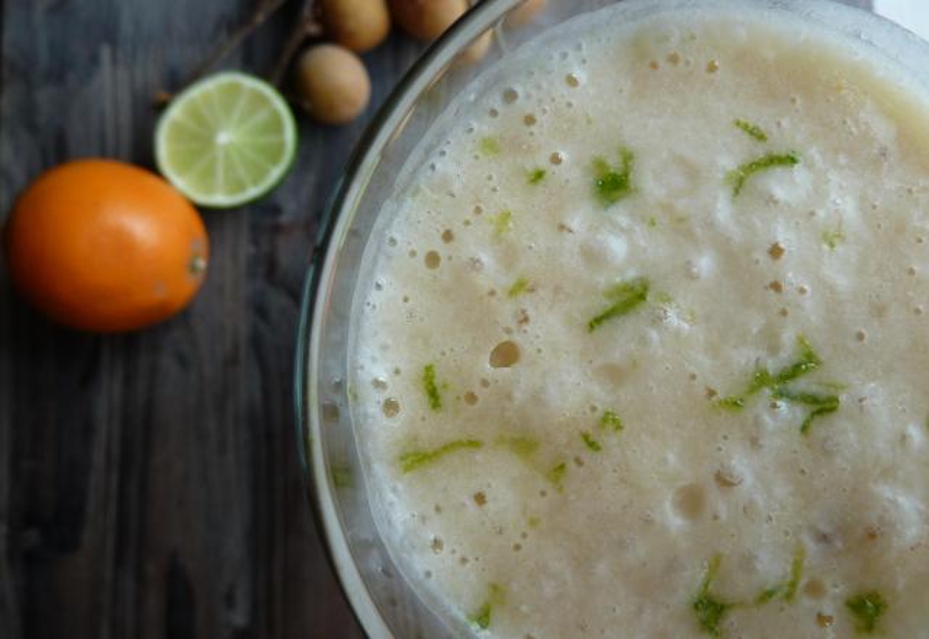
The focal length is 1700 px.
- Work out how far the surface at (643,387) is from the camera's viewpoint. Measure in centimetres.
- Depth: 43.5cm.
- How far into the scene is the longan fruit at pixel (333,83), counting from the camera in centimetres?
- About 53.3cm from the camera.
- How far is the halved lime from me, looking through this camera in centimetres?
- Roughly 54.2cm.
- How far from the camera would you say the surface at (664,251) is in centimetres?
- Close to 43.4cm.
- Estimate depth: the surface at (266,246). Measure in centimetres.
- Somewhere near 54.9cm.
